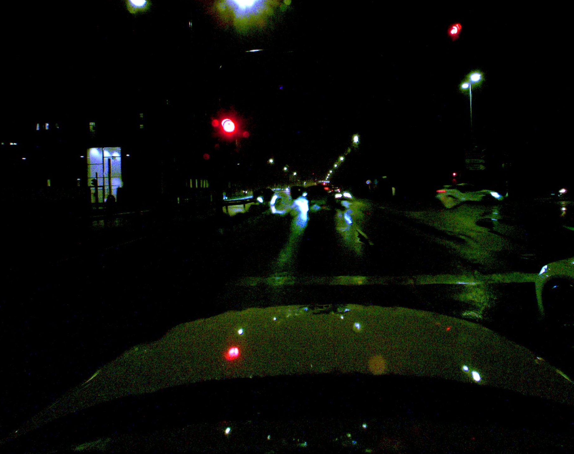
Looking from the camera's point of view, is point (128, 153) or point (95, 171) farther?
point (128, 153)

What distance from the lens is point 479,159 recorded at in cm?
2349

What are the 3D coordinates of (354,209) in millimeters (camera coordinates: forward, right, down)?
(20058, 4603, -1121)

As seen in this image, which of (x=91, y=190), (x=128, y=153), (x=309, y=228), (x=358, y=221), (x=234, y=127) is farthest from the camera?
(x=128, y=153)

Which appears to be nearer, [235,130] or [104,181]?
[235,130]

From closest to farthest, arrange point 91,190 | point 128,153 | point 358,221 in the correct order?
point 358,221 → point 91,190 → point 128,153

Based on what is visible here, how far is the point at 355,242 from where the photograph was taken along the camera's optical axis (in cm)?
858

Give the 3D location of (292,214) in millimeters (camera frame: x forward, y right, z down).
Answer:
(18578, 438, -784)

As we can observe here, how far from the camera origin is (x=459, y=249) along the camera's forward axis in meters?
7.17

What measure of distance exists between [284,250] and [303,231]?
10.8ft

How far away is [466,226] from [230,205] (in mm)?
12361

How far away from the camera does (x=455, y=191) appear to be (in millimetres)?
21710

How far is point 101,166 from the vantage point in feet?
97.1

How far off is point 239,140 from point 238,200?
988 cm

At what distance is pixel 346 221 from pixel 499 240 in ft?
21.0

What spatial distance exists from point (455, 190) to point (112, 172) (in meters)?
30.3

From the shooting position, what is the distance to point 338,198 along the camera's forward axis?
73.0 feet

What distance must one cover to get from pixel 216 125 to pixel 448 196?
64.3 ft

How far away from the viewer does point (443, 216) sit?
14369 mm

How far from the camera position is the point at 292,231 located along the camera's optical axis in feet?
37.5

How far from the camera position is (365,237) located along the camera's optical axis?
371 inches

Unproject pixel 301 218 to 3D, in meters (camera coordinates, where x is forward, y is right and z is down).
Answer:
(15.60, 0.81, -0.45)
